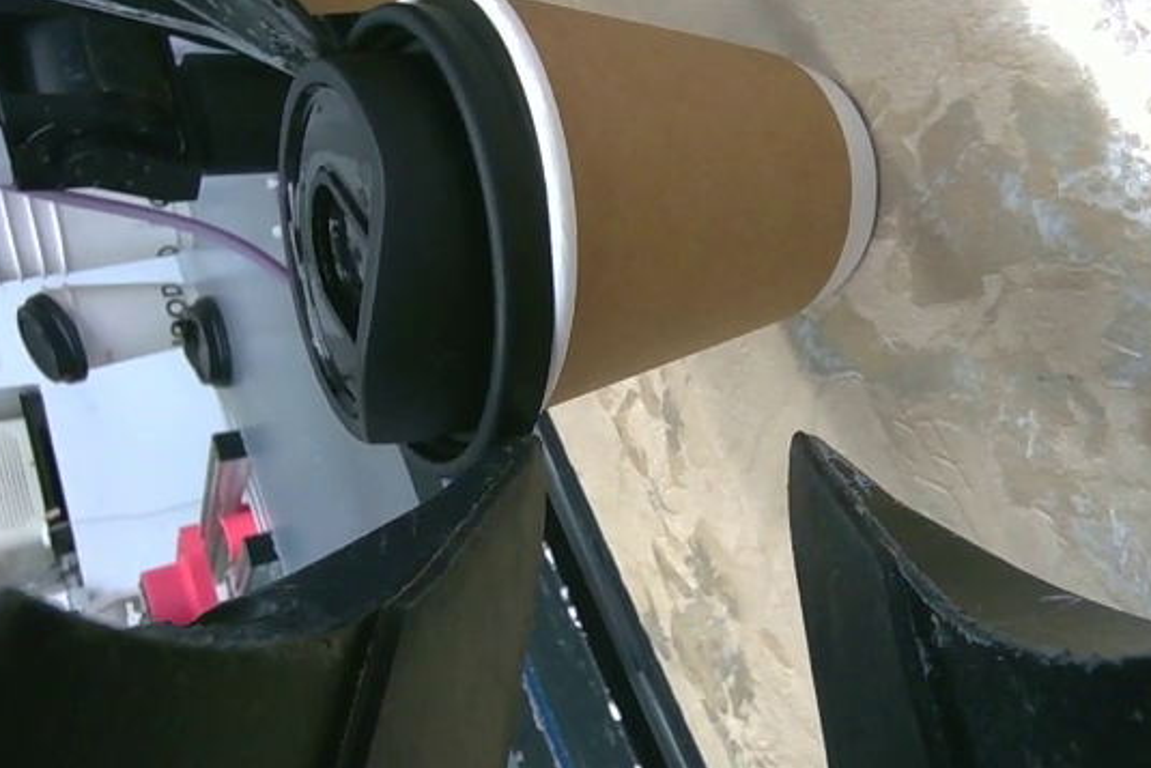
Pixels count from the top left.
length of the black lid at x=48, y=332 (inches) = 3.4
